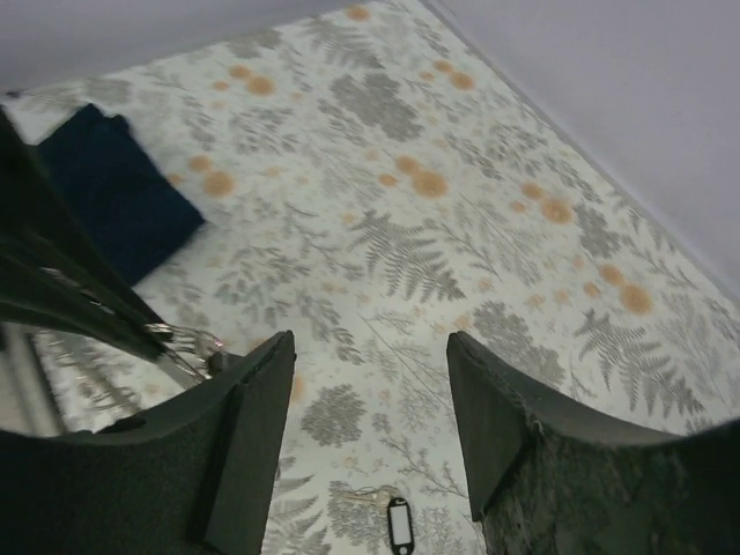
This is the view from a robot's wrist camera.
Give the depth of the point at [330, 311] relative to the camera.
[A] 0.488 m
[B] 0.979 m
[A] 0.488 m
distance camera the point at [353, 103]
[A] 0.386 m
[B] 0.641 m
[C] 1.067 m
[B] 0.641 m
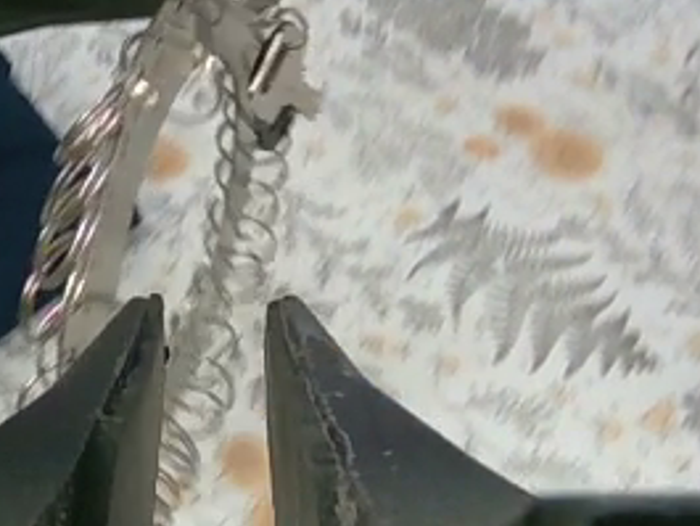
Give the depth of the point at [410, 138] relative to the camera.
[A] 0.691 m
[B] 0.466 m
[A] 0.691 m
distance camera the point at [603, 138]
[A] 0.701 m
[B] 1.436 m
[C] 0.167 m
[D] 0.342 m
[A] 0.701 m
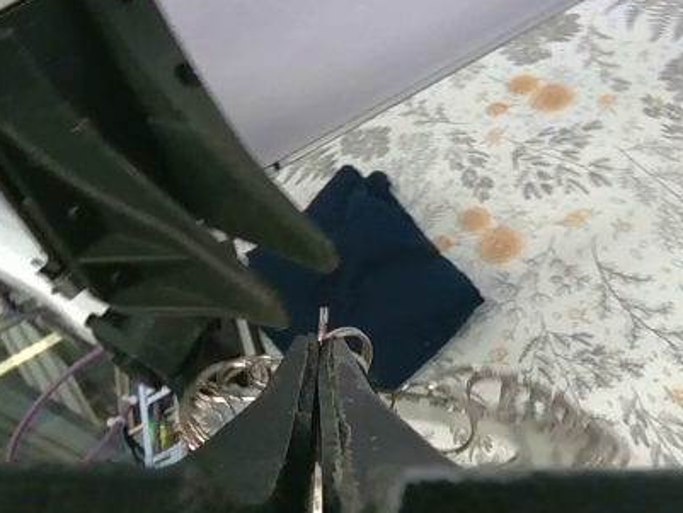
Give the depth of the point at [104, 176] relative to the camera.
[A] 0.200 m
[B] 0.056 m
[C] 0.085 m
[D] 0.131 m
[A] 0.200 m
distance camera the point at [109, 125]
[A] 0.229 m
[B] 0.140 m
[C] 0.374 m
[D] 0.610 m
[A] 0.229 m
